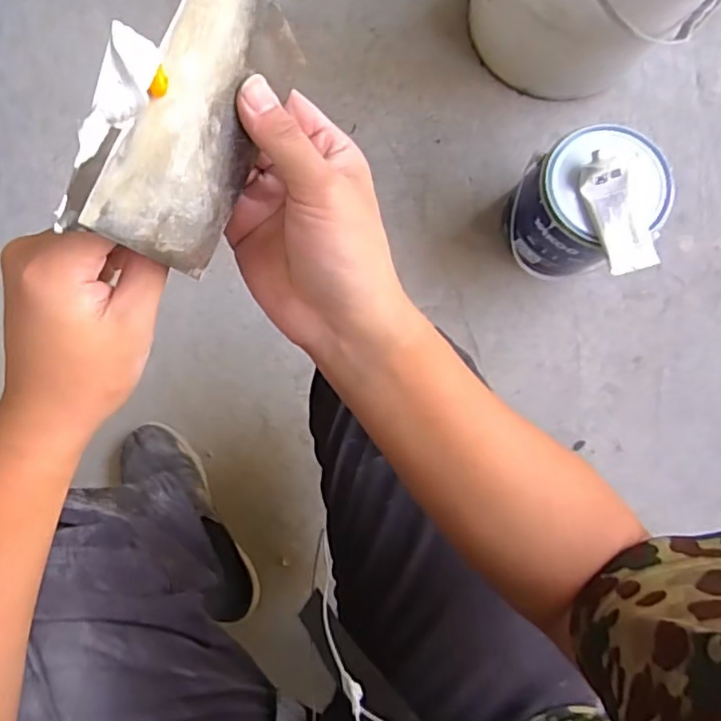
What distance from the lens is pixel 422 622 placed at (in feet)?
1.64

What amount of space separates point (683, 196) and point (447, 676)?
74.0 cm

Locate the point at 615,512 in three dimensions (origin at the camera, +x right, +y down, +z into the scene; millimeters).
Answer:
(144, 85, 375)

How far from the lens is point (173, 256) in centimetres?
26.5

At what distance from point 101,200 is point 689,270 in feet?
2.83

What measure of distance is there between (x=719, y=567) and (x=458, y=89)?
2.382ft

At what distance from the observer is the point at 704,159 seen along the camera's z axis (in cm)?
89.5

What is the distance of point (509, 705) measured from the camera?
0.49m

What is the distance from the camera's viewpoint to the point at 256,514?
0.82m

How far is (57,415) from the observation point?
0.884 feet

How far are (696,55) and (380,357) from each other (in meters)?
0.88

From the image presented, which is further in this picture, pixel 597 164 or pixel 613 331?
pixel 613 331

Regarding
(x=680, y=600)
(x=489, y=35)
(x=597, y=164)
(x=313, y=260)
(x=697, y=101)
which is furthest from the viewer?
(x=697, y=101)

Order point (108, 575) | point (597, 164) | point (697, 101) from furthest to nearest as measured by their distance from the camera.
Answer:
1. point (697, 101)
2. point (597, 164)
3. point (108, 575)

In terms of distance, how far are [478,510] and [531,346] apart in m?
0.55

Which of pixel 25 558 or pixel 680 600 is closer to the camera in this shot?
pixel 25 558

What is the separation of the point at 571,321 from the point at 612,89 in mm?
356

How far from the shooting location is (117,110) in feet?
0.66

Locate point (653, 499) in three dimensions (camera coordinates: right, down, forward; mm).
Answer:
(374, 175, 851)

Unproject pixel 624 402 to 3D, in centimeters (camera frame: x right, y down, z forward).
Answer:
(34.8, 5.1, 86.0)

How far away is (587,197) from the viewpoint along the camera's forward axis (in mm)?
705

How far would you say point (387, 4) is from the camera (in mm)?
874
